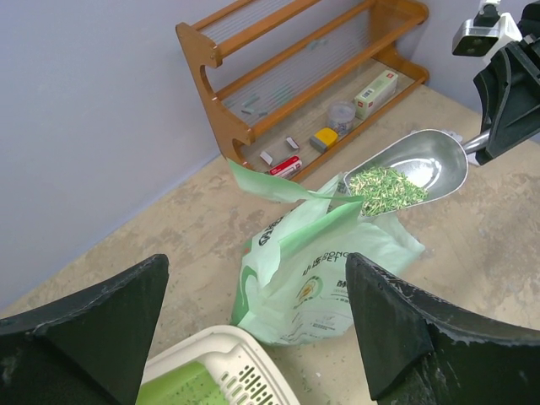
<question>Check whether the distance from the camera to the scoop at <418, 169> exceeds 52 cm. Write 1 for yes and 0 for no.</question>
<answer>0</answer>
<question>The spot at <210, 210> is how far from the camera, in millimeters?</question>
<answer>681 mm.</answer>
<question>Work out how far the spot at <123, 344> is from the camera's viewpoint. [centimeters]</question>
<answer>10.3 cm.</answer>
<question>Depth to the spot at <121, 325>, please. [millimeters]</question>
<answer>101 mm.</answer>
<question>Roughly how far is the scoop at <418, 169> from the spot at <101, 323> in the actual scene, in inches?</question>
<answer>15.0 in.</answer>
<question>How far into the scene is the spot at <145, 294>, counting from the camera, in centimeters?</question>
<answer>12.1 cm.</answer>
